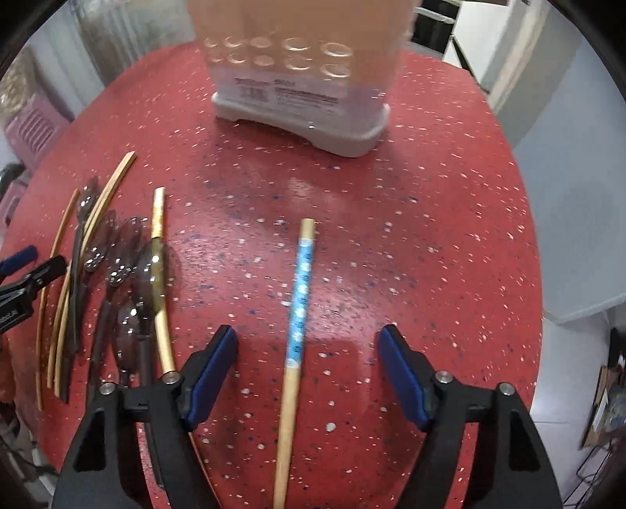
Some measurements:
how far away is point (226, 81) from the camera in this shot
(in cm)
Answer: 13.0
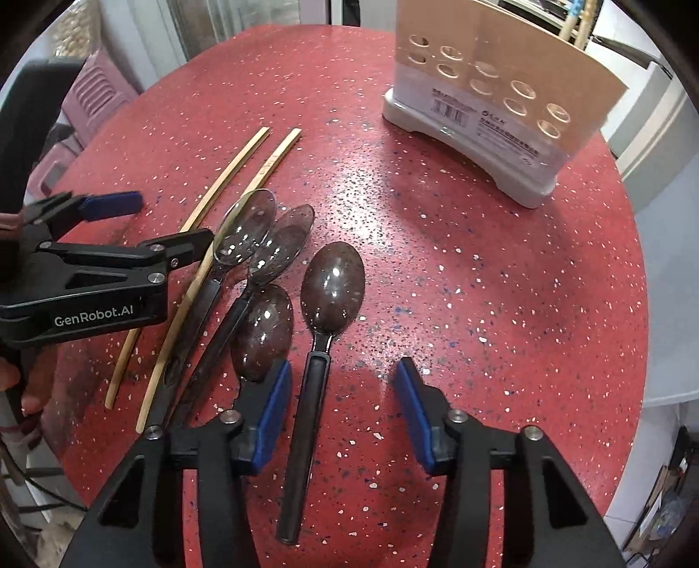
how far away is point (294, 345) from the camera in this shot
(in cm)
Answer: 12.9
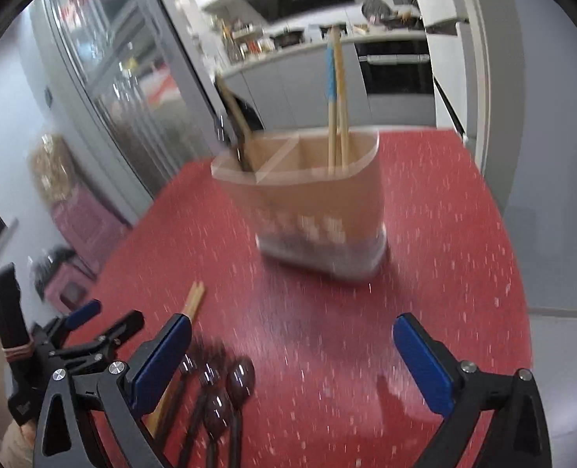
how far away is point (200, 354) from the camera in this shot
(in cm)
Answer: 22.2
